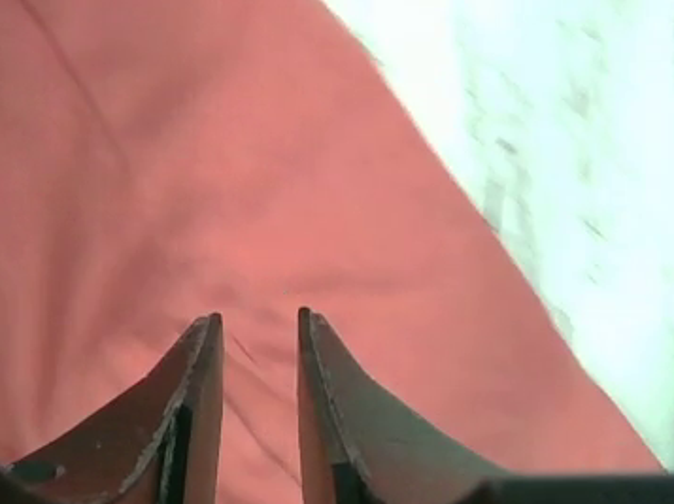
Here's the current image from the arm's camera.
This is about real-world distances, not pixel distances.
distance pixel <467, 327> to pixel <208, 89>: 17.6 cm
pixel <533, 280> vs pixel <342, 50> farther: pixel <533, 280>
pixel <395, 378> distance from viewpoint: 32.8 cm
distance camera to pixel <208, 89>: 23.8 cm
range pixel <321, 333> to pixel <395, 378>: 20.0 cm
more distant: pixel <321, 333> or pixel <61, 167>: pixel <61, 167>
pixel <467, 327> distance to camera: 35.1 cm
